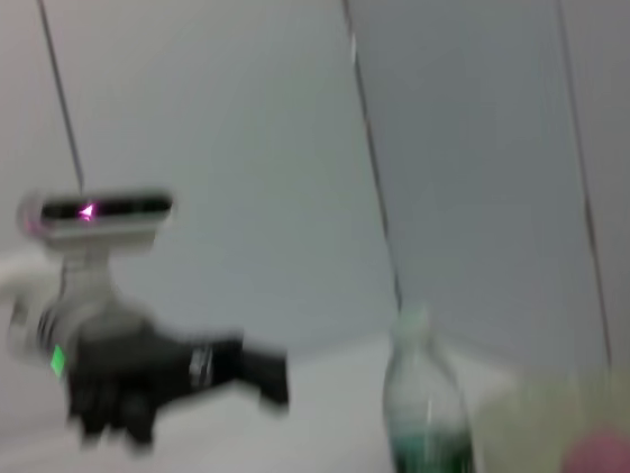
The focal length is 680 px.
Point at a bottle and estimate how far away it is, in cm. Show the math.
Pixel: (423, 408)
Edge pixels: (383, 403), (457, 388)
Span in the image = √((457 - 383)² + (403 - 388)²) = 76 px
Actual span ≈ 5.3 cm
Depth = focal length × actual span / span in the image = 680 × 5.3 / 76 = 47.4 cm
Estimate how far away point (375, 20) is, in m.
0.907
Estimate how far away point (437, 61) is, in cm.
80.2
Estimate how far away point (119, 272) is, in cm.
85.8
